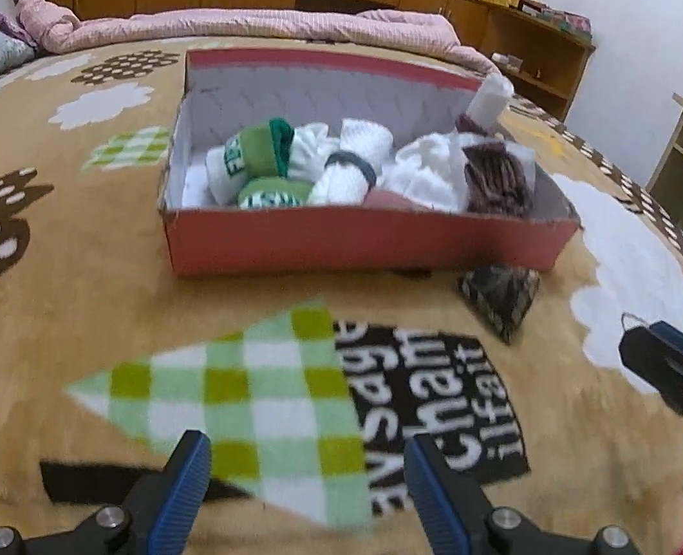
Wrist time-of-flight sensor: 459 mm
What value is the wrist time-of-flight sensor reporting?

The wrist time-of-flight sensor reports 459 mm.

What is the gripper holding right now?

Nothing

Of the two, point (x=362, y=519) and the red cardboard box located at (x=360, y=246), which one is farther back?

The red cardboard box located at (x=360, y=246).

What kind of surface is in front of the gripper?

It is a tan patterned blanket spread over what looks like a bed.

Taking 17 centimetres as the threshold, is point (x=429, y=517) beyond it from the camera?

No.

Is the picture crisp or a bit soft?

A bit soft

